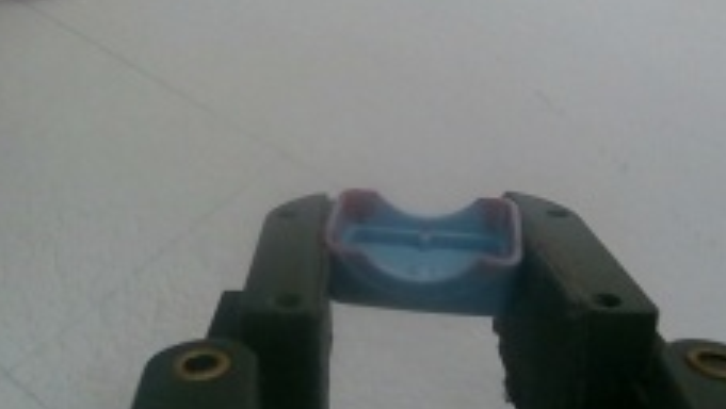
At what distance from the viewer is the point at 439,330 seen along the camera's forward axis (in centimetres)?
16.5

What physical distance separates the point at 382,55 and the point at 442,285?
0.571 ft

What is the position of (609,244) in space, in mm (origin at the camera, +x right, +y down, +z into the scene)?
(69, 11, 195)

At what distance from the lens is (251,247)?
6.82 inches

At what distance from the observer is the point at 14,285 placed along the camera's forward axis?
154 mm

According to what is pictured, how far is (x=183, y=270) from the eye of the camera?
0.542 feet

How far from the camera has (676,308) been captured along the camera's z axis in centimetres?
18.2

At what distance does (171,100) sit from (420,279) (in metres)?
0.150

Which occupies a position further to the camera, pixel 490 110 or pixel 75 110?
pixel 490 110

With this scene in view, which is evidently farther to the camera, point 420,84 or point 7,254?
point 420,84

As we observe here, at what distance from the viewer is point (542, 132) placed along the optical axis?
0.744 feet

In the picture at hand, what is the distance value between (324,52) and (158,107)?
62 millimetres

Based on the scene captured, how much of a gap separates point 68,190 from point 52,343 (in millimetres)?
46

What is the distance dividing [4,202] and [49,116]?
0.112ft

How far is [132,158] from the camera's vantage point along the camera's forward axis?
189 mm

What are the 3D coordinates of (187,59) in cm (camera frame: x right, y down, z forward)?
(-5.7, -4.7, 22.4)

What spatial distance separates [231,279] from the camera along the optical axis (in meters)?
0.166

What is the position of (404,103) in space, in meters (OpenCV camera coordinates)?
(0.013, -0.032, 0.225)

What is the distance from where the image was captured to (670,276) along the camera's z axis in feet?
0.623

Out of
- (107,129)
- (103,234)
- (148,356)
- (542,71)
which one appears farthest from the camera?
(542,71)

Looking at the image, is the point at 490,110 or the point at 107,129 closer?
the point at 107,129

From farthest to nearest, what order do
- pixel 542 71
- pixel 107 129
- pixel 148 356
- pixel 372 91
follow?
pixel 542 71 → pixel 372 91 → pixel 107 129 → pixel 148 356

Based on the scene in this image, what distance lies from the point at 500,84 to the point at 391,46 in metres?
0.041
